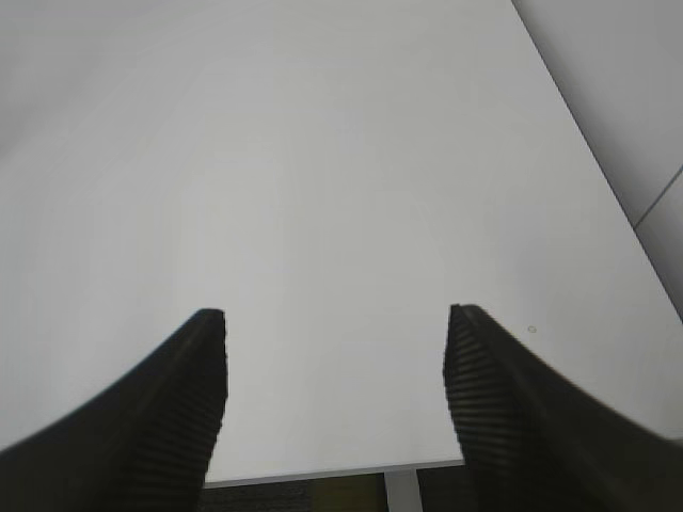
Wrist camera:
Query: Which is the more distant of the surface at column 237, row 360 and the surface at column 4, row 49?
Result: The surface at column 4, row 49
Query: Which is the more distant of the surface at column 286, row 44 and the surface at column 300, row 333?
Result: The surface at column 286, row 44
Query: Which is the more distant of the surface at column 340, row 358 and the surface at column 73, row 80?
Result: The surface at column 73, row 80
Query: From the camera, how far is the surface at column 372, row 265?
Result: 457mm
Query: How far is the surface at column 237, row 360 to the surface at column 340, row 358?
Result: 78mm
